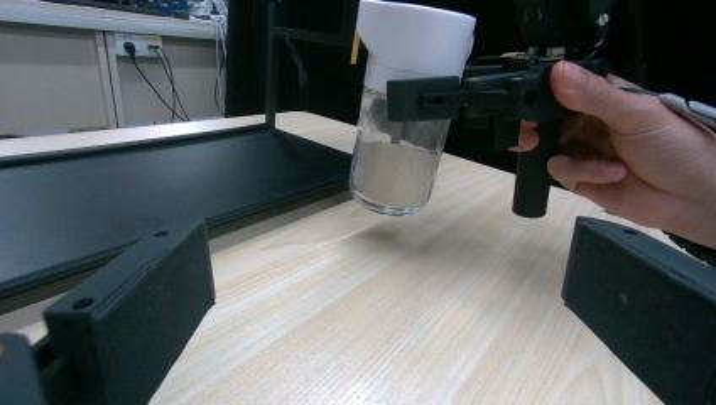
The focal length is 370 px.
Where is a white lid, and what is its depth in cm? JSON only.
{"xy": [416, 37], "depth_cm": 19.7}
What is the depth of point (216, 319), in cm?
17.7
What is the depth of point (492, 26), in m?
1.032
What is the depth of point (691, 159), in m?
0.204
